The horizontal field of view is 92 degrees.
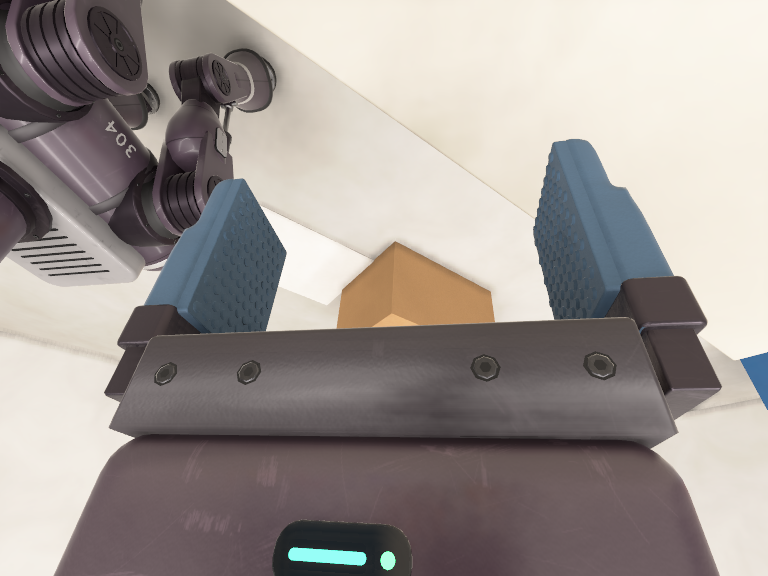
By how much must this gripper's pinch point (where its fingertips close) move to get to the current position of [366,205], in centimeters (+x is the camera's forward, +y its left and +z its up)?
(111.9, 6.3, 25.0)

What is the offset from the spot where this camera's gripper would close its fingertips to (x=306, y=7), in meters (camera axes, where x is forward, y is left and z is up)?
(0.003, 0.032, 0.072)

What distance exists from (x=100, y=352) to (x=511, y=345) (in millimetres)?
3006

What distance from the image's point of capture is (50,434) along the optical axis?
2130 mm

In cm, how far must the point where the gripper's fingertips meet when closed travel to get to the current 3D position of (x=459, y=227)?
122.3

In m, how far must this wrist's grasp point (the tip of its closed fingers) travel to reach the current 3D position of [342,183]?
1.10

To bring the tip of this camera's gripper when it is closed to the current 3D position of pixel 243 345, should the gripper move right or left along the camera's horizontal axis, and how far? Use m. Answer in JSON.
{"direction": "left", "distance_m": 0.032}

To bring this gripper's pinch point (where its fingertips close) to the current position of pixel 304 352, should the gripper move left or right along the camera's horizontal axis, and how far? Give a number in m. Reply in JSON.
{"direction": "left", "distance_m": 0.019}

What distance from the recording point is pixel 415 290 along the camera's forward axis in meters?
1.32

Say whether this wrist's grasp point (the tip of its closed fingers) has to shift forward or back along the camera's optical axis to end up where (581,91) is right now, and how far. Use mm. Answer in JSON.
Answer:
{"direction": "forward", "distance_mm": 22}

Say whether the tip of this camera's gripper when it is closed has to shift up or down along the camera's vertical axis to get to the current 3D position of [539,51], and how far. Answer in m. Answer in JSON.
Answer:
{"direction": "up", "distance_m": 0.061}

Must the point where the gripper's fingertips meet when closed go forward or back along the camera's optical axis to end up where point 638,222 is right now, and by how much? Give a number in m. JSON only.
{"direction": "back", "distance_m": 0.046}

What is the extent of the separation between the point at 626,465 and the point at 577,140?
0.09m

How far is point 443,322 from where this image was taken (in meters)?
1.33

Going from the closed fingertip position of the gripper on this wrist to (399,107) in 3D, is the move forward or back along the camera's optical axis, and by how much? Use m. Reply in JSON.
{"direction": "forward", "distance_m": 0.031}

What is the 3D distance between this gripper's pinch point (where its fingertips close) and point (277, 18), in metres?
0.08

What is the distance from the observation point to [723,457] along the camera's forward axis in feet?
8.04

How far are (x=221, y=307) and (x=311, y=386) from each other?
5.3cm

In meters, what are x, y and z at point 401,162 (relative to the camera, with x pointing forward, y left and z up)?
(1.103, -0.052, 0.375)

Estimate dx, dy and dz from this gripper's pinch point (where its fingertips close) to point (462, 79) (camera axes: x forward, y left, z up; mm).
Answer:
(20, -27, 56)
